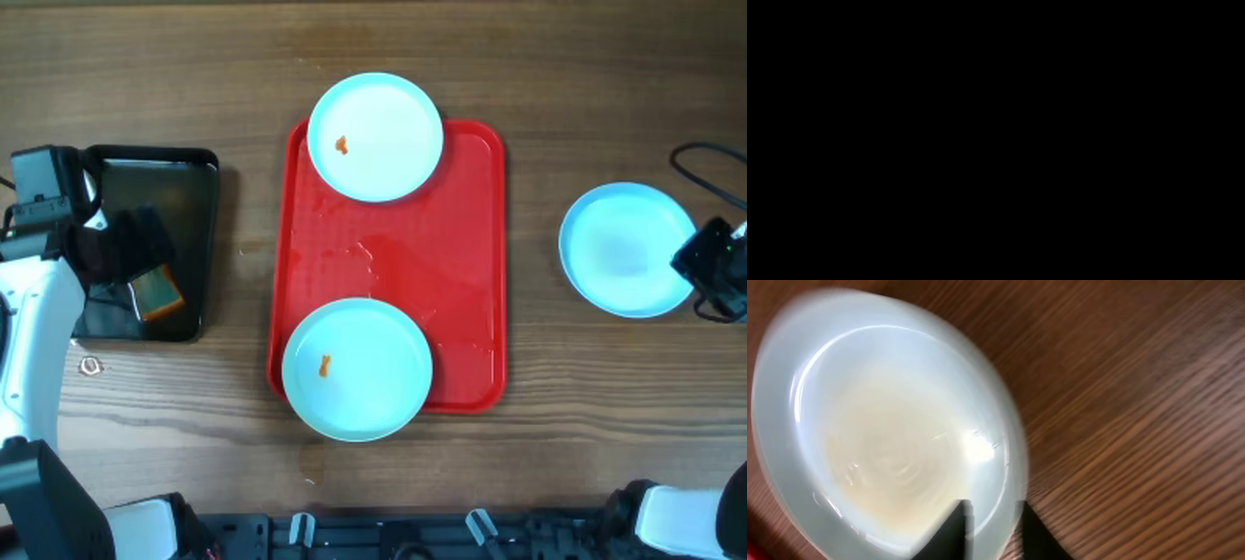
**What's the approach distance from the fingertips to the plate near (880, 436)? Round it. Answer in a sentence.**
The forward distance from the fingertips along the gripper's pointing direction to the plate near (880, 436) is 8 centimetres.

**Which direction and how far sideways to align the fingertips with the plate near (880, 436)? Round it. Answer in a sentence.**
To be in line with the plate near (880, 436), the fingertips should slide 8 centimetres left.

